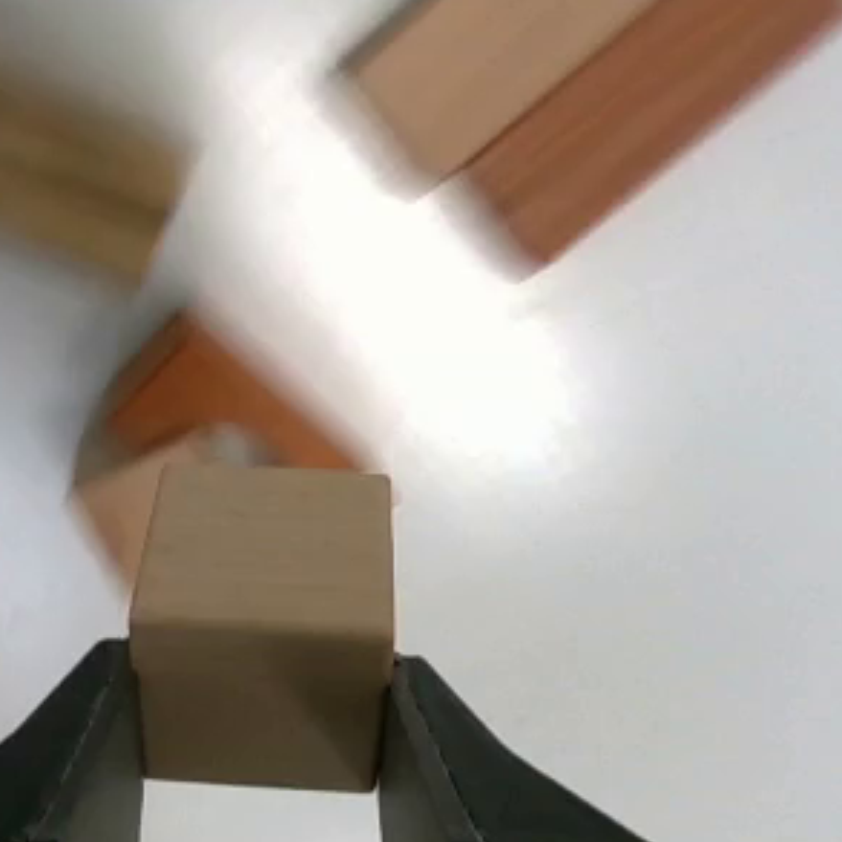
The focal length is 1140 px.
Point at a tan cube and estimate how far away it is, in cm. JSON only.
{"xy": [265, 590], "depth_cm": 12.9}
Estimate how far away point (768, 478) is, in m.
0.283
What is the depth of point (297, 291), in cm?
25.1
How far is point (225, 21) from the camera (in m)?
0.226
